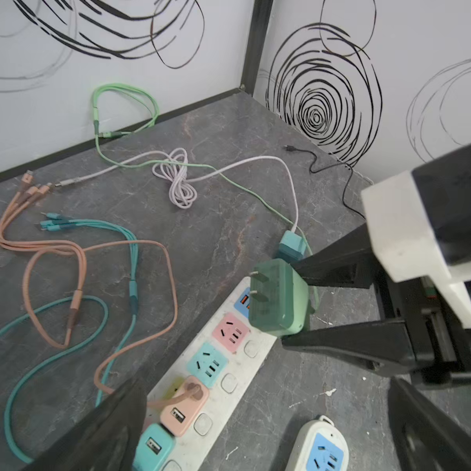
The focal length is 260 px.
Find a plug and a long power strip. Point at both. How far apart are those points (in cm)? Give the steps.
Plug: pixel (281, 309), depth ~ 15.8 cm
Long power strip: pixel (223, 357), depth ~ 29.6 cm
Difference across the image ~ 10.2 cm
Depth difference = 29.6 - 15.8 = 13.8 cm
Total distance = sqrt(difference across the image**2 + depth difference**2) = sqrt(10.2**2 + 13.8**2) = 17.2 cm
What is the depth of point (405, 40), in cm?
48.4
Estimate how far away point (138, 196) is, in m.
0.421
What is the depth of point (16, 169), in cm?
40.4
